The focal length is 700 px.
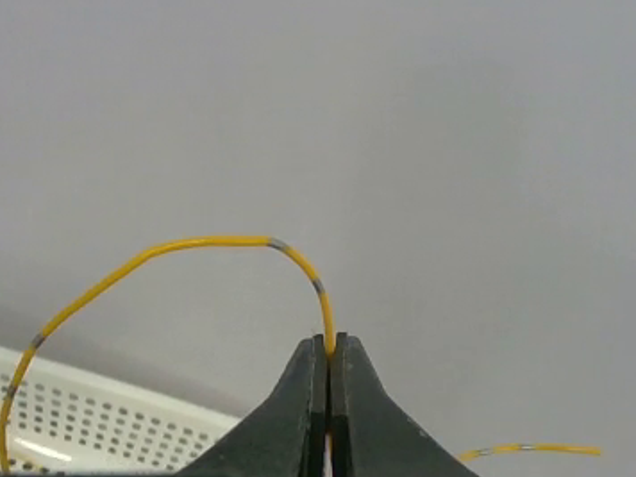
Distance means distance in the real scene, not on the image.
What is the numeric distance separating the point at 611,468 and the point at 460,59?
29.6cm

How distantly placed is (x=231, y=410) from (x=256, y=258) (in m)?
0.166

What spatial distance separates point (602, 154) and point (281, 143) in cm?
14.7

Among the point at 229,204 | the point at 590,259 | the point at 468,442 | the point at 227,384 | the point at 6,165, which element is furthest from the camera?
the point at 227,384

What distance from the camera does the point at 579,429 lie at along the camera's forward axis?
419 millimetres

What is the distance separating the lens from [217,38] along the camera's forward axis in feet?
1.029

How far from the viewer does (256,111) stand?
1.096 ft

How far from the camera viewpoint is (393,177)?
0.336 metres

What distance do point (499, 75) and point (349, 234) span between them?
0.118 metres

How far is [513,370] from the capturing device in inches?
15.80

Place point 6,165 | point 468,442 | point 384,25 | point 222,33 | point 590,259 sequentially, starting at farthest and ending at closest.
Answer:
1. point 468,442
2. point 6,165
3. point 590,259
4. point 222,33
5. point 384,25

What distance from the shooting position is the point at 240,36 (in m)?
0.310

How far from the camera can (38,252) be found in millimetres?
455

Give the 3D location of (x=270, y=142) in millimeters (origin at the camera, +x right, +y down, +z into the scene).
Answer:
(-23, -47, 343)

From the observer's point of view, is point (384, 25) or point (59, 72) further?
point (59, 72)

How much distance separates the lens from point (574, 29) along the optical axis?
10.52 inches

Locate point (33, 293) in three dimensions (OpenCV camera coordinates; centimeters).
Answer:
(-19.7, 3.8, 48.6)

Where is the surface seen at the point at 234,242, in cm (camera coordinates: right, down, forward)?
(-4.6, 0.2, 39.2)

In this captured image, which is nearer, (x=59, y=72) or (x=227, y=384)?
(x=59, y=72)

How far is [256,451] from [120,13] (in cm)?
27.8

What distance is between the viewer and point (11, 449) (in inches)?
19.78

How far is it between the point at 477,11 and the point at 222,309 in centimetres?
24.6

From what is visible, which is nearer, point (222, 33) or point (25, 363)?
point (222, 33)
